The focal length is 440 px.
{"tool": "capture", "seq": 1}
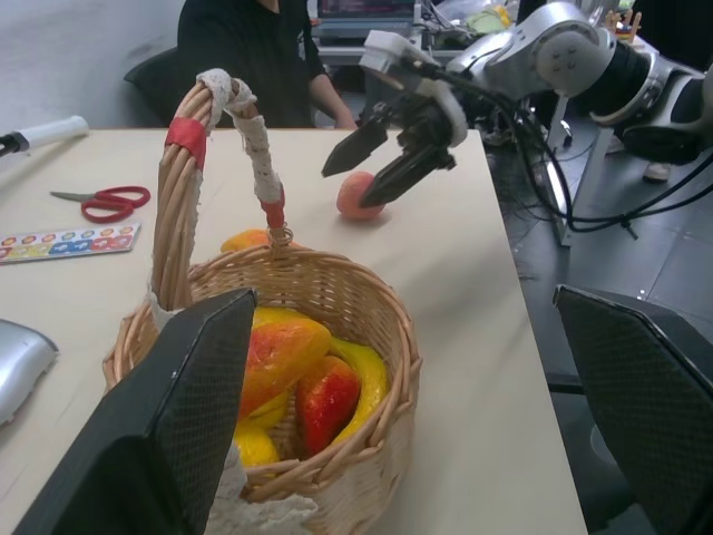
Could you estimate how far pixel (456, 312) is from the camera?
~435 millimetres
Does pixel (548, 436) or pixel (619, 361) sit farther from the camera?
pixel (548, 436)
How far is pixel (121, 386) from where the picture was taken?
~62 millimetres
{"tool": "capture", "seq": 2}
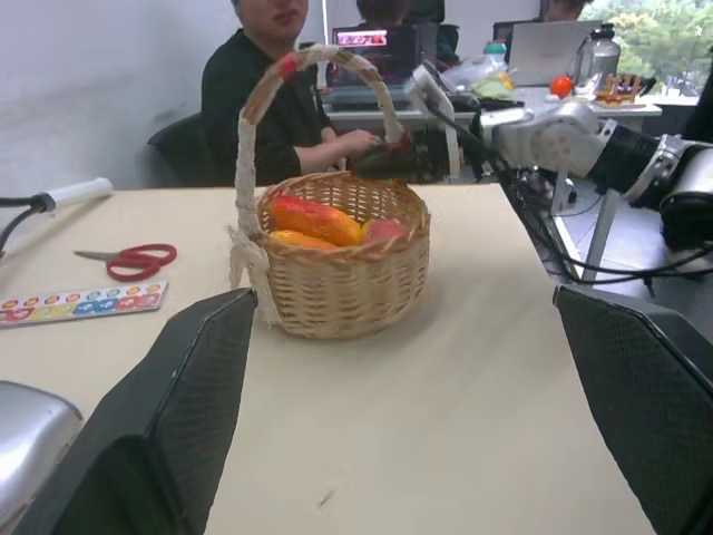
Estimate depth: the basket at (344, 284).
~377 millimetres
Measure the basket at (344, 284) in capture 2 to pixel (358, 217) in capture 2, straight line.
~180 millimetres
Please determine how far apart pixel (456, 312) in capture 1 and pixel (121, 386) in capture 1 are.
~397 millimetres
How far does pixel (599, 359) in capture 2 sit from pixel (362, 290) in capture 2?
~304 millimetres
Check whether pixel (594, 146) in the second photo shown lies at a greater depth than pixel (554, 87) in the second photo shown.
nope
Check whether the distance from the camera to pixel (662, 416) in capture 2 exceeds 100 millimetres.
nope
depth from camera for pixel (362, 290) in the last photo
~385 millimetres
